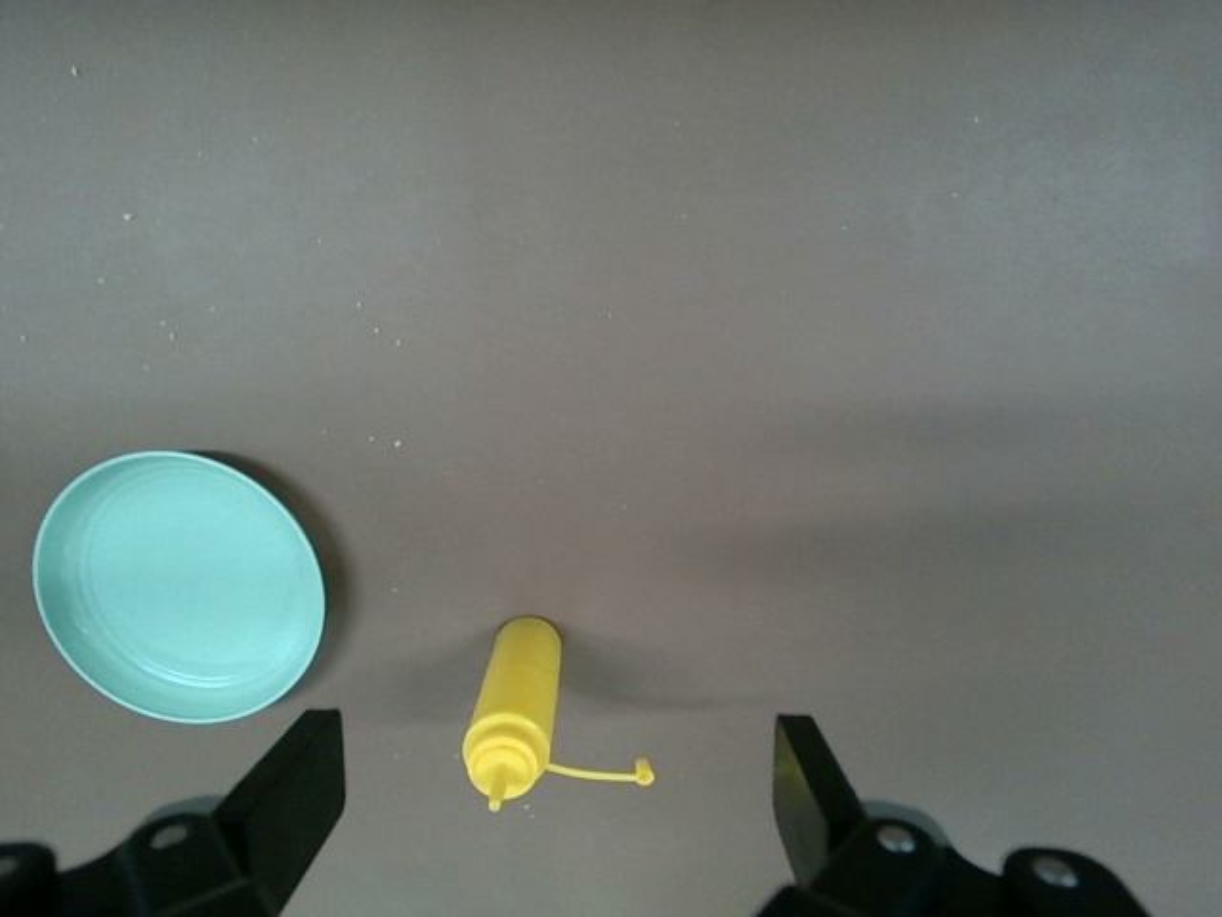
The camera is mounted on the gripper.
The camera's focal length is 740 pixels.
The plate less wide than 8.2 cm? (Y/N) Answer: N
Between the yellow bottle and the plate, which is nearer the lens? Answer: Out of the plate and the yellow bottle, closest to the camera is the yellow bottle.
